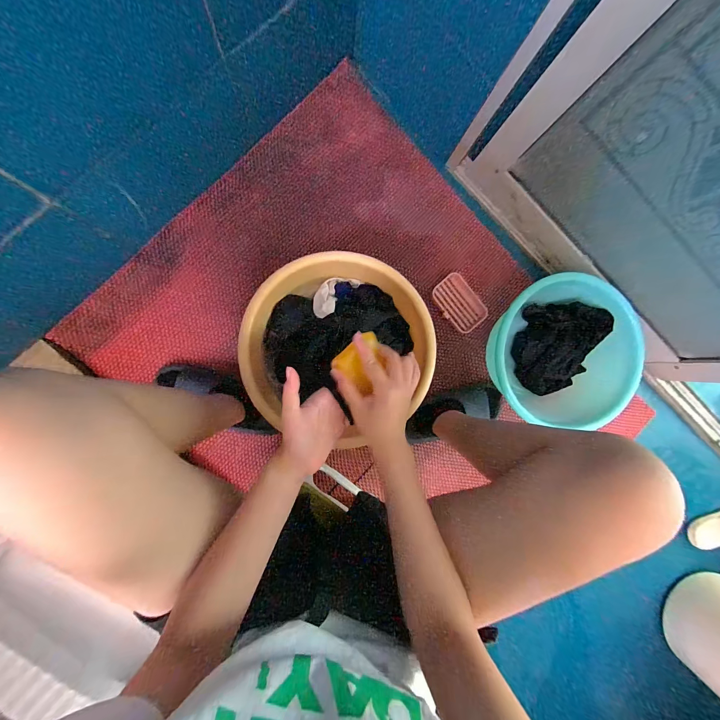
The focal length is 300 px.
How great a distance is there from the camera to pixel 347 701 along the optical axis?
21.7cm

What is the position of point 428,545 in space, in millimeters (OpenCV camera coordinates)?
(76, 205, 338)

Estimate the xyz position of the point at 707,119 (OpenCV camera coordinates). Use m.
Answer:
(0.441, -0.305, 0.387)

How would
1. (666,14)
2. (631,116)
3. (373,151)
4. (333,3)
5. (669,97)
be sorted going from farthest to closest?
1. (373,151)
2. (333,3)
3. (631,116)
4. (669,97)
5. (666,14)

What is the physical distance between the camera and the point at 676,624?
76.2cm

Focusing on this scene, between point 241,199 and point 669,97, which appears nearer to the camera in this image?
point 669,97

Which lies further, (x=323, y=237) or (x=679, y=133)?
(x=323, y=237)

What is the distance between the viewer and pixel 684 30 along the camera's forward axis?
349mm

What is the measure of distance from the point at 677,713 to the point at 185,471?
1.213 metres

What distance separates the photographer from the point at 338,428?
39.0 centimetres

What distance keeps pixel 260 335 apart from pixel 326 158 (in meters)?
0.468

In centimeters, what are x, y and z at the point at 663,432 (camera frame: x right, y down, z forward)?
(82.4, 19.7, 82.9)

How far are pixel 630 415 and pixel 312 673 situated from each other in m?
0.924

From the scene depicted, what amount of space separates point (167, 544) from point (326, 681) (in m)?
0.212

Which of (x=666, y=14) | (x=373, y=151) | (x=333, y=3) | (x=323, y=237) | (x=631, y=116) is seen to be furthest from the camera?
(x=323, y=237)

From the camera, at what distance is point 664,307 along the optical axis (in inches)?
25.22

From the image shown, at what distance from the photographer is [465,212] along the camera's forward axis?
2.415 feet

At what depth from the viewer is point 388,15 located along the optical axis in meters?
0.558

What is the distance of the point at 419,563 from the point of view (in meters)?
0.332

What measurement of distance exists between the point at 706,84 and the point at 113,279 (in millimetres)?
948

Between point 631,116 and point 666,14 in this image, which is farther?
point 631,116

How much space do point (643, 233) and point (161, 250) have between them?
3.094ft

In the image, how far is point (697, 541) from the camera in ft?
2.523
